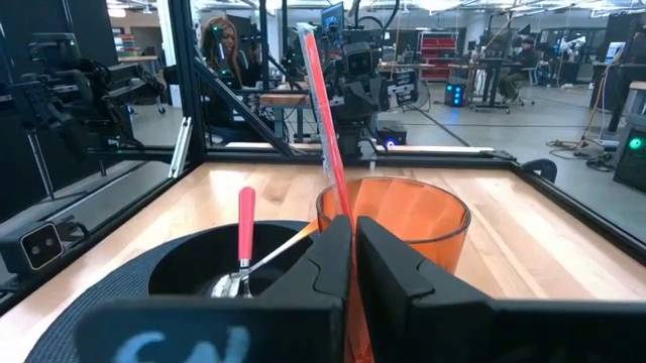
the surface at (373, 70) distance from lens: 56.6 cm
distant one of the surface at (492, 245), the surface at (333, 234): the surface at (492, 245)
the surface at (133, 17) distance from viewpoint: 425.5 cm
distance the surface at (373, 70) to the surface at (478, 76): 496.1 cm
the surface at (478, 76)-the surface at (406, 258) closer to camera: the surface at (406, 258)
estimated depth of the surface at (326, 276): 6.4 cm
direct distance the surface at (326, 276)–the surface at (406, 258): 2.0 cm
